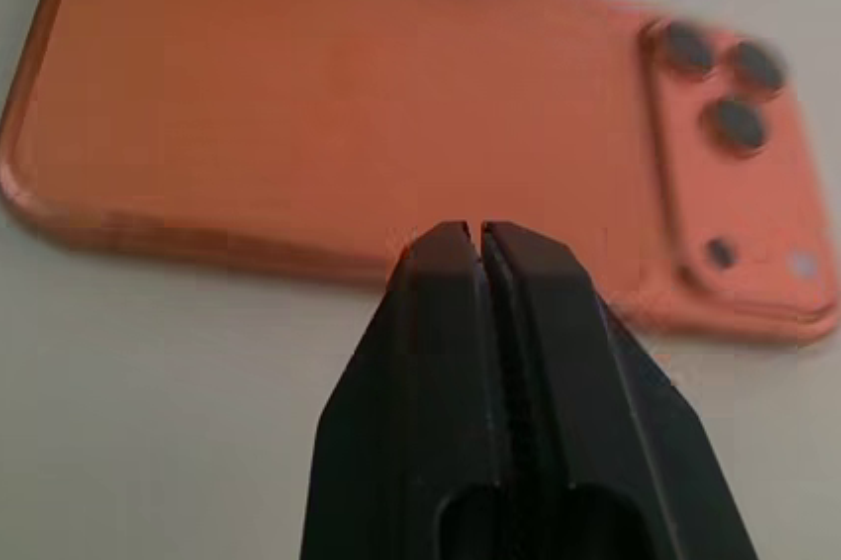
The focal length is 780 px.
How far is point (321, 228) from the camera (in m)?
0.140
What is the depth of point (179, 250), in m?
0.135
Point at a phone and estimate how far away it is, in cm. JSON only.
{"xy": [636, 121], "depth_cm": 17.9}
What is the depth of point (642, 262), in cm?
16.0
